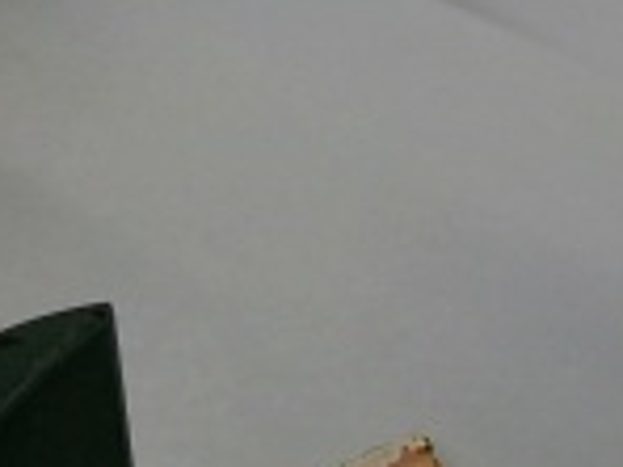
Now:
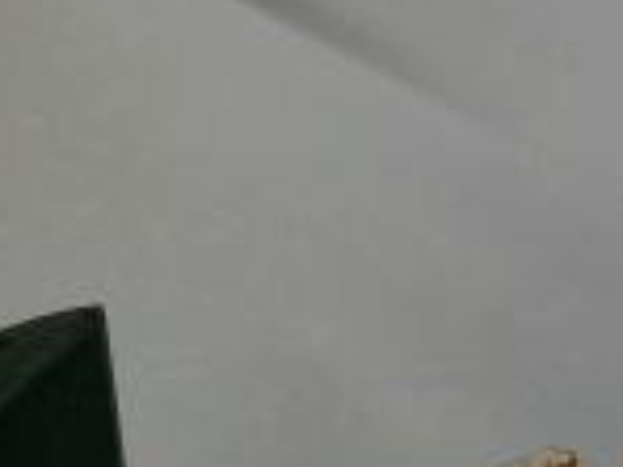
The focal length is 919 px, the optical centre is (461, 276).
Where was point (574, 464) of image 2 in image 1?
[429, 450]
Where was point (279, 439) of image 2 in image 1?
[158, 426]
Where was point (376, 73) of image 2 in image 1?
[284, 100]
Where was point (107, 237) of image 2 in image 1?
[13, 242]
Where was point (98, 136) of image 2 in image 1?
[15, 151]
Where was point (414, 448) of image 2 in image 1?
[285, 436]
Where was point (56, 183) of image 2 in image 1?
out of view
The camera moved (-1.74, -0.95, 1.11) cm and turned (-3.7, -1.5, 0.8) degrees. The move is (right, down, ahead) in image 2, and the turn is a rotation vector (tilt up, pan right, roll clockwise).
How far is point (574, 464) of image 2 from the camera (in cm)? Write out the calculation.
In image 1: (429, 450)
Lens distortion: small
With the camera's turn undone = (429, 450) rotated by (3.7, 1.5, -0.8) degrees = (455, 389)
Shift in x = 455 - 574 = -119 px
Pixels from centre = 455 - 461 = -6 px
Depth = (focal length * move right - pixels from centre * move ahead) / shift = (919 * (-1.74) - (-6) * 1.11) / (-119) = (-1599.06 - (-6.66)) / (-119) = -1592.4 / (-119) = 13.4 cm
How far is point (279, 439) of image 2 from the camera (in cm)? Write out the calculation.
In image 1: (158, 426)
Lens distortion: small
With the camera's turn undone = (158, 426) rotated by (3.7, 1.5, -0.8) degrees = (189, 369)
Shift in x = 189 - 279 = -90 px
Pixels from centre = 189 - 461 = -272 px
Depth = (focal length * move right - pixels from centre * move ahead) / shift = (919 * (-1.74) - (-272) * 1.11) / (-90) = (-1599.06 - (-301.92)) / (-90) = -1297.14 / (-90) = 14.4 cm
